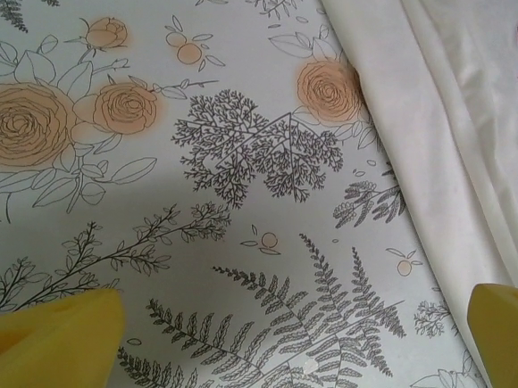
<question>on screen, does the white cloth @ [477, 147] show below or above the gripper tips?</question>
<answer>Above.</answer>
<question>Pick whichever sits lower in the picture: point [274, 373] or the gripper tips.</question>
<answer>Point [274, 373].</answer>
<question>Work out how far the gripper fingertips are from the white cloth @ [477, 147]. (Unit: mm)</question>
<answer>Roughly 178 mm.</answer>
